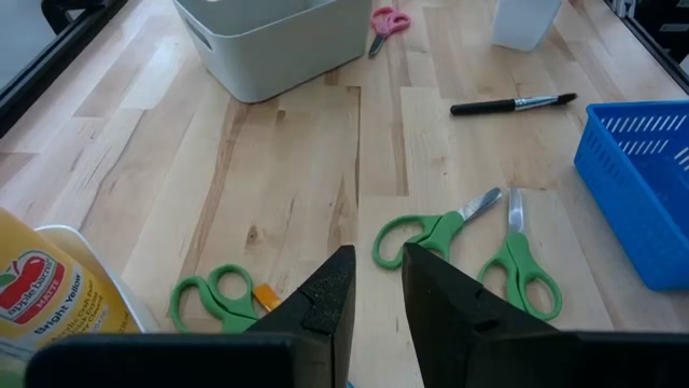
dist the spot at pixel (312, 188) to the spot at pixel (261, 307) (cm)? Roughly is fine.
11 centimeters

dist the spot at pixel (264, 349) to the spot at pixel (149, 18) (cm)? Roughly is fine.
60 centimeters

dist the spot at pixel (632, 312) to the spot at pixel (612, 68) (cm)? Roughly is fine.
31 centimeters

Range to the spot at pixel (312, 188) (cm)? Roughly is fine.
31 centimeters

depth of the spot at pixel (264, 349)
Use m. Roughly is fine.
0.04 meters

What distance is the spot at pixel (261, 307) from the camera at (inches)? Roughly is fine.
10 inches

